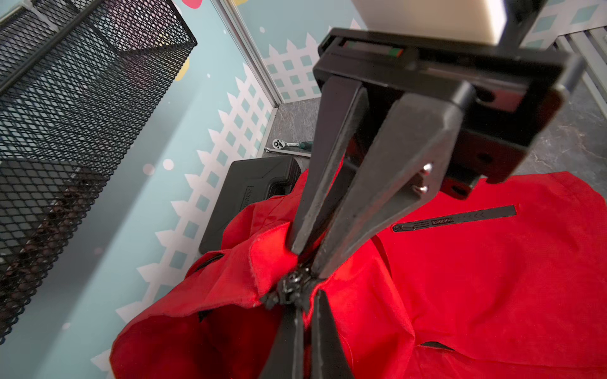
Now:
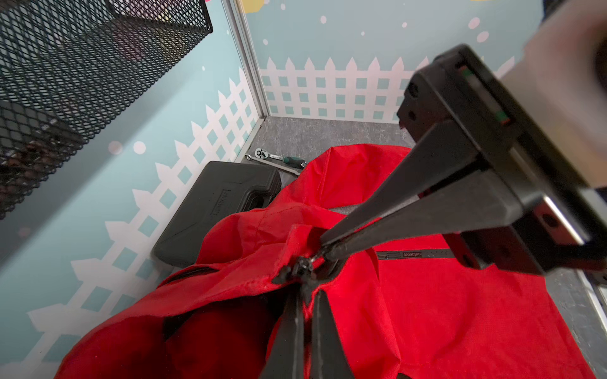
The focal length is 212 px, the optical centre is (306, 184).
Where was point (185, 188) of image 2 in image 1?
[215, 190]
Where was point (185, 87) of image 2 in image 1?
[196, 99]
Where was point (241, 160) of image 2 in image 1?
[262, 154]
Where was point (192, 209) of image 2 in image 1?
[224, 208]
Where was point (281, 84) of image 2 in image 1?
[286, 68]
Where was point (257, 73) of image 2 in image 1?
[261, 64]
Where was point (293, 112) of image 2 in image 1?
[304, 94]
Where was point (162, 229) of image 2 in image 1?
[203, 230]
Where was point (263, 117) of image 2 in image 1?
[276, 106]
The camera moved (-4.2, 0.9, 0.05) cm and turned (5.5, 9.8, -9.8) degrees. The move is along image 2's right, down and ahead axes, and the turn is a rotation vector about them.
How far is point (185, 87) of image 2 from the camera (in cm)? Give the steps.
Match in image 1: (196, 99)
Lens distortion: small, but non-square pixels can throw off triangulation
Depth ≈ 45.5 cm
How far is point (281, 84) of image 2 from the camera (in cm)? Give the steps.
Match in image 1: (286, 68)
Lens distortion: small, but non-square pixels can throw off triangulation
Depth ≈ 68.1 cm
